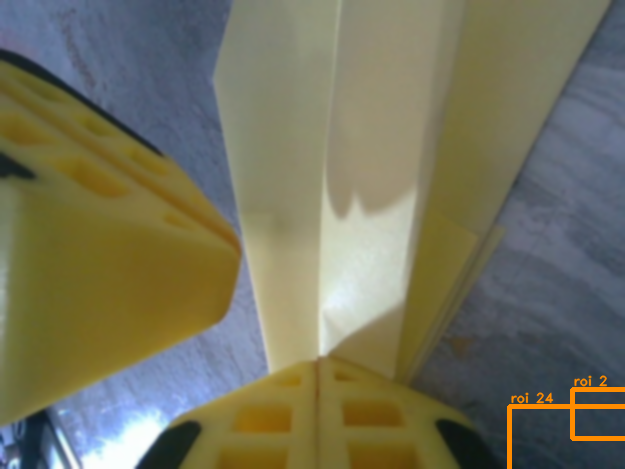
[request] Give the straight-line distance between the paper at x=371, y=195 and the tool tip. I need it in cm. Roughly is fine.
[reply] 5 centimeters
